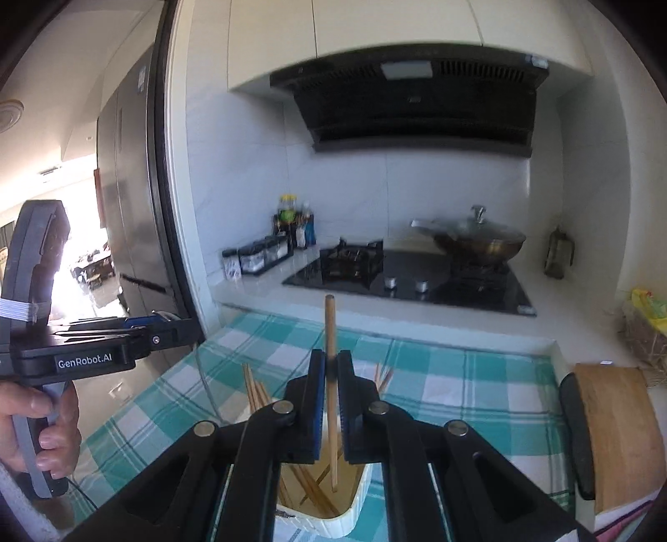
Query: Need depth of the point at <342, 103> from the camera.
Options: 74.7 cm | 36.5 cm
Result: 74.7 cm
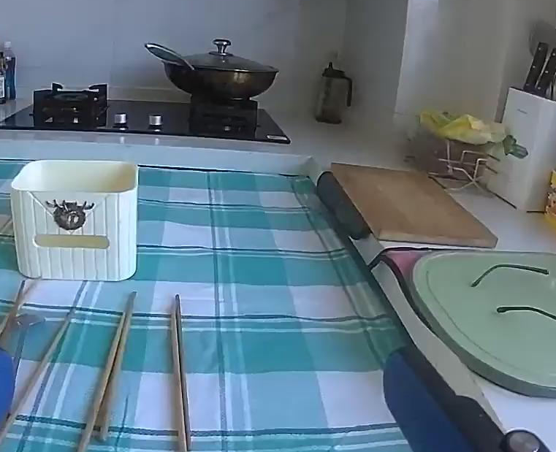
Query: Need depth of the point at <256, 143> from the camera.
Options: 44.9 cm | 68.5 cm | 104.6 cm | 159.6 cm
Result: 104.6 cm
